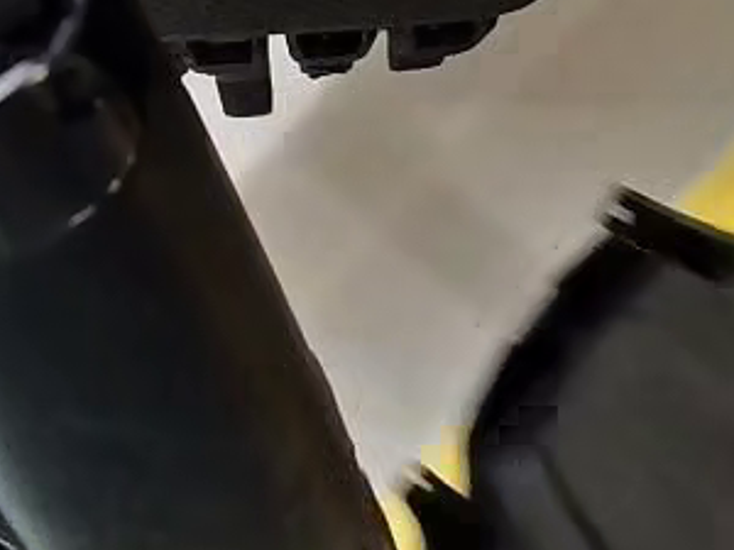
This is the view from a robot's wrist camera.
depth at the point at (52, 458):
6.3 cm
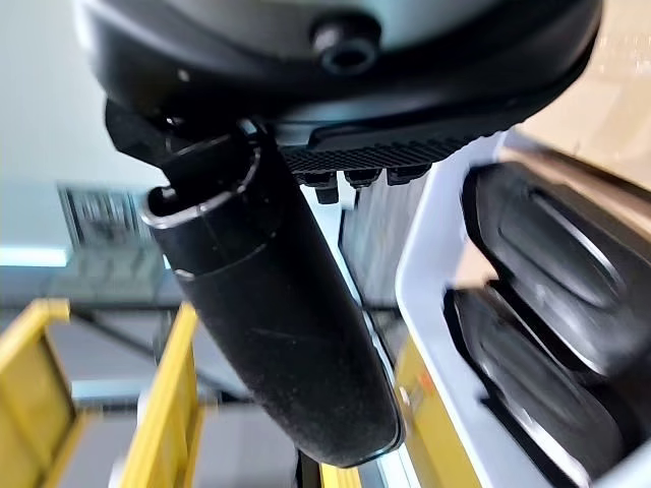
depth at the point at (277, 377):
7.5 cm
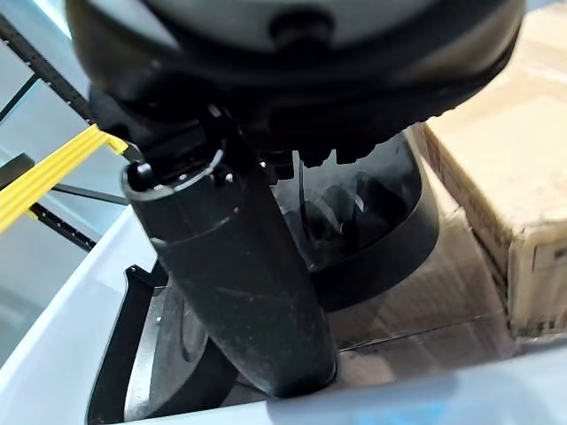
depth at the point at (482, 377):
10.1 cm
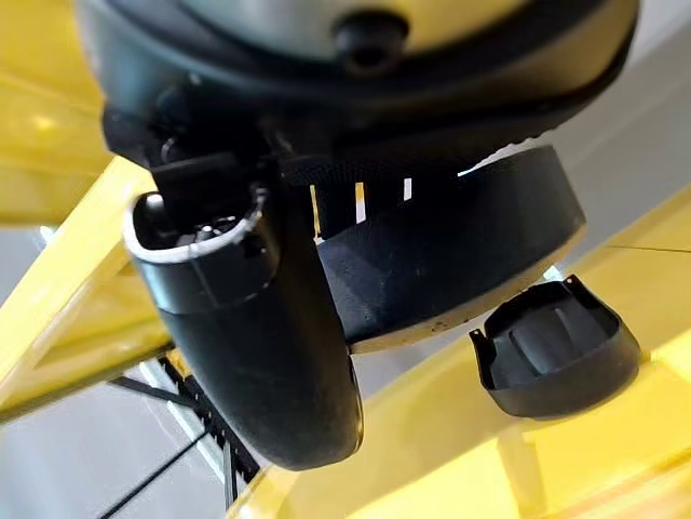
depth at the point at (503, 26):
4.2 cm
